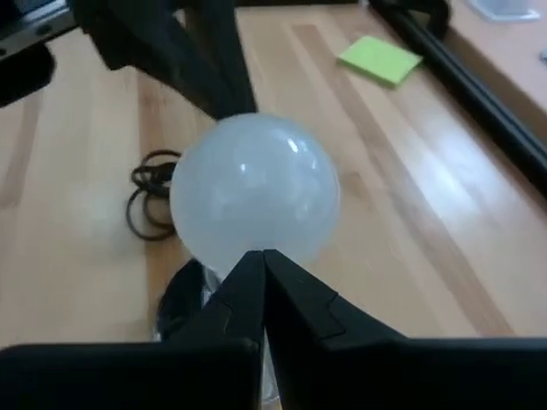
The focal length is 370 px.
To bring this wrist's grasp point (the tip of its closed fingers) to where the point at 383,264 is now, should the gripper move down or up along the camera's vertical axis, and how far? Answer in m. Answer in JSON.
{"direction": "down", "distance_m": 0.024}

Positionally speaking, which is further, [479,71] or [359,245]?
[479,71]

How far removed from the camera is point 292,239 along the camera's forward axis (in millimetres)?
135

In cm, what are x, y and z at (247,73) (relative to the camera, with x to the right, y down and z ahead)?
(-1.1, -5.4, 15.3)

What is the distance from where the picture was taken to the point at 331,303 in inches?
2.93

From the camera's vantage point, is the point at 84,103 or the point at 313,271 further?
the point at 84,103

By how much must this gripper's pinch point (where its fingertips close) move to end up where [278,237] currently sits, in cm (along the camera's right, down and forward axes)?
(0.1, -0.8, 2.4)

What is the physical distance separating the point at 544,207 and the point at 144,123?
35.4 centimetres

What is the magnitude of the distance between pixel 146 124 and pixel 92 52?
139 millimetres

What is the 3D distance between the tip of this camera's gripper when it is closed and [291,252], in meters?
0.028

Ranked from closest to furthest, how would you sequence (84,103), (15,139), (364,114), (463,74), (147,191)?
(147,191), (15,139), (84,103), (364,114), (463,74)

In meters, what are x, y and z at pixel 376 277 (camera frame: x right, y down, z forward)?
(0.071, 0.051, 0.268)

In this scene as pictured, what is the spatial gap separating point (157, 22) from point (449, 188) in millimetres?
278

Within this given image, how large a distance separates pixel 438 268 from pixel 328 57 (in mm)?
278

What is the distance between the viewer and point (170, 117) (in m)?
0.344

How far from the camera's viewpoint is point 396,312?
0.832 feet

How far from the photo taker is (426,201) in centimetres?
32.0

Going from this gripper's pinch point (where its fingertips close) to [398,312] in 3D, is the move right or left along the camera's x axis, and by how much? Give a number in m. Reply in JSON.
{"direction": "right", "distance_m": 0.081}

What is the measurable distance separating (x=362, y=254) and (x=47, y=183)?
248mm

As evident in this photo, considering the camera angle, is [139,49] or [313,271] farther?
[313,271]

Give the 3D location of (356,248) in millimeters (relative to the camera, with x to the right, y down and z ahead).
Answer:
(60, 32, 281)

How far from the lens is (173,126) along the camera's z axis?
33.8 centimetres

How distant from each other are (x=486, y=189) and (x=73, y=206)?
0.341 metres

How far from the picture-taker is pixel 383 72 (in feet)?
1.406

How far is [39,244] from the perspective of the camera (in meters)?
0.246

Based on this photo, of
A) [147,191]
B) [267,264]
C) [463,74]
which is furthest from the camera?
[463,74]

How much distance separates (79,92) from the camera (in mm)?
351
